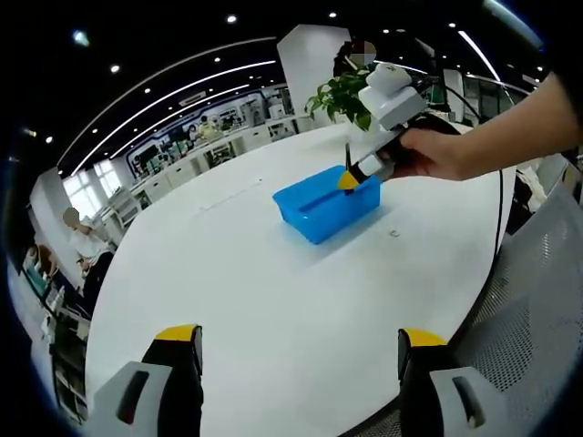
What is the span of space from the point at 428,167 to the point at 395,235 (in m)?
0.12

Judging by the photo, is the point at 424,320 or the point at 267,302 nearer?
the point at 424,320

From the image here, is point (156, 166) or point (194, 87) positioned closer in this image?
point (194, 87)

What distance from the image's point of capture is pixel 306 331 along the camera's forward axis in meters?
0.19

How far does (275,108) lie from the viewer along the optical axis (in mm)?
2904

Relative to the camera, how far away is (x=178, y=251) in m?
0.38

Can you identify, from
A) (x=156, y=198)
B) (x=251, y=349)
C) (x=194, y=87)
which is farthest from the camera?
(x=194, y=87)

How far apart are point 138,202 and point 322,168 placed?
2826mm

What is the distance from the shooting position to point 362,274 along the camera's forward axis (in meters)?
0.23

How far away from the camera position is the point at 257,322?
8.36 inches

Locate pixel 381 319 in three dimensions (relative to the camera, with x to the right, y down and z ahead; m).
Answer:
(0.086, 0.091, 0.180)

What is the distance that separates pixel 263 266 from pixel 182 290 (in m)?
0.16

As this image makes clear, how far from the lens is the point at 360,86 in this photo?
486 mm

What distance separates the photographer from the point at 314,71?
6.802ft

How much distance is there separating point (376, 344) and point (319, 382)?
6.9 cm

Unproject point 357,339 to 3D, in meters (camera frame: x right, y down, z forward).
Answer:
(0.057, 0.107, 0.170)

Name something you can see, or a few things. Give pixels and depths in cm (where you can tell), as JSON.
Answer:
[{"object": "mesh chair", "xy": [536, 299]}, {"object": "washer", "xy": [395, 234], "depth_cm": 27.0}, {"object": "container", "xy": [318, 208]}, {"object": "potted plant", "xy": [342, 90], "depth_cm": 54.0}]

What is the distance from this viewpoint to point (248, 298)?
244 millimetres
